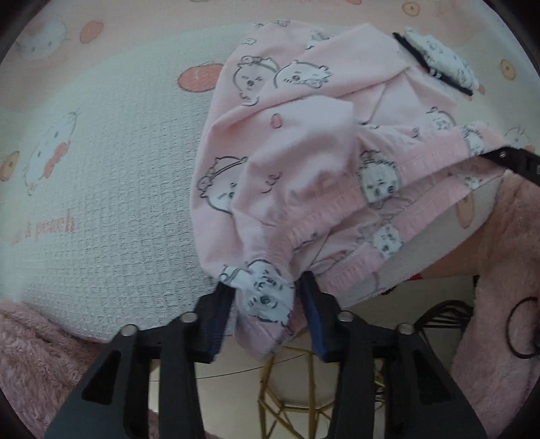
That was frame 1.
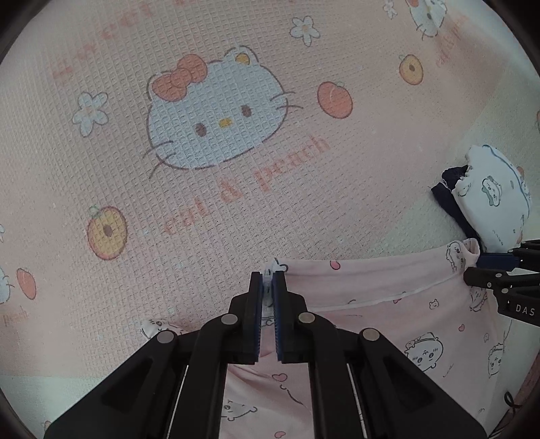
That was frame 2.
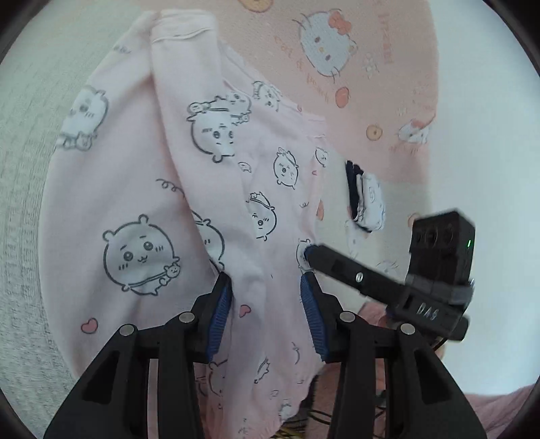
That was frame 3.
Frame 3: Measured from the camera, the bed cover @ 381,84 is 40.6 cm away.
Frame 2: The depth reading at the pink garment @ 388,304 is 15.8 cm.
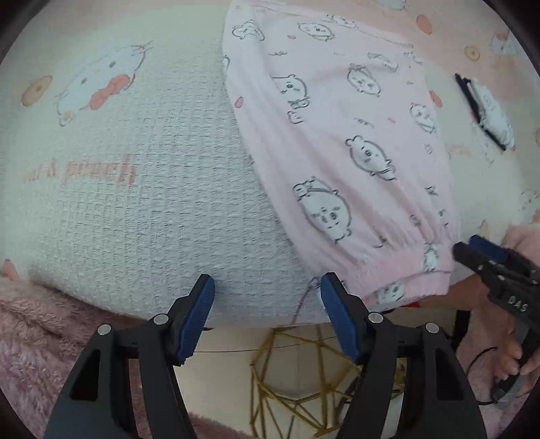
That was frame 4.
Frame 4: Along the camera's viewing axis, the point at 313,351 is 81.4 cm out.
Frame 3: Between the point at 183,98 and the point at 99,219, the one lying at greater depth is the point at 183,98.
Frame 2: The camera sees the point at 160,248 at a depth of 19.3 cm.
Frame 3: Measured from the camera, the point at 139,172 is 9.7 cm away.
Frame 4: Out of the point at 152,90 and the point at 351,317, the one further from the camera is the point at 152,90.
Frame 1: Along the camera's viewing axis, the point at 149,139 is 14.4 cm out.
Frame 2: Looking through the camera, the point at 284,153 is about 21.6 cm away.
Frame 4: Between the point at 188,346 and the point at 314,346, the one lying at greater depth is the point at 314,346.
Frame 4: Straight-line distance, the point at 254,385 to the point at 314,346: 33.1 cm.
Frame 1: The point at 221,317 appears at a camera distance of 8.1 cm.
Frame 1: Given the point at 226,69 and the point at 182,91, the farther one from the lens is the point at 182,91.
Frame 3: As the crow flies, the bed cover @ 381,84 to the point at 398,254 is 52.8 cm.
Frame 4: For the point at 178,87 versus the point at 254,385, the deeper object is the point at 254,385.
